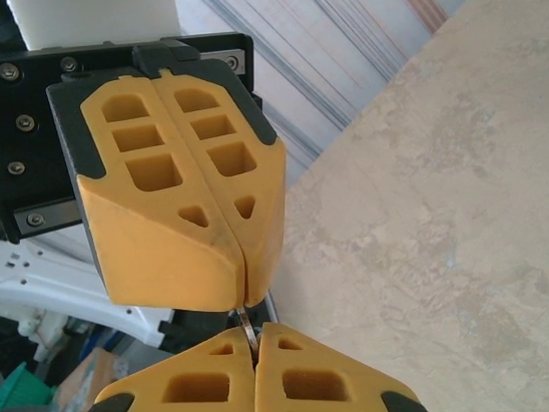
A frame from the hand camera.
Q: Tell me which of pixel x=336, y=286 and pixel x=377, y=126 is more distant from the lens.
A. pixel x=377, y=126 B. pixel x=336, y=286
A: A
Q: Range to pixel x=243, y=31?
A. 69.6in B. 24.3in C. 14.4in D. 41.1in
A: B
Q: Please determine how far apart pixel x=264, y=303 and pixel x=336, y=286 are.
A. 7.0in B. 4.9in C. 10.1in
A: B
